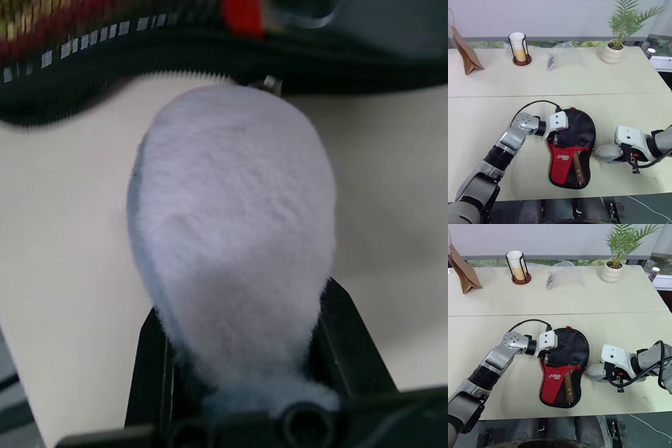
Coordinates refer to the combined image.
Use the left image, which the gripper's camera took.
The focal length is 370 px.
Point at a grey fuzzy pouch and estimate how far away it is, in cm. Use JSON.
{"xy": [230, 232], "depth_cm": 6.1}
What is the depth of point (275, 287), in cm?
6.2
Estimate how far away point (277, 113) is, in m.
0.069
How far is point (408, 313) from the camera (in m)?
0.131
